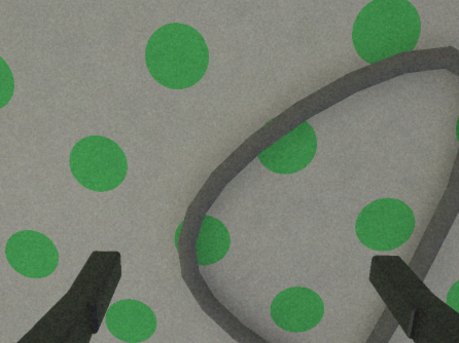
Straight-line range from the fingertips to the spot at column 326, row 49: 7.1 centimeters.
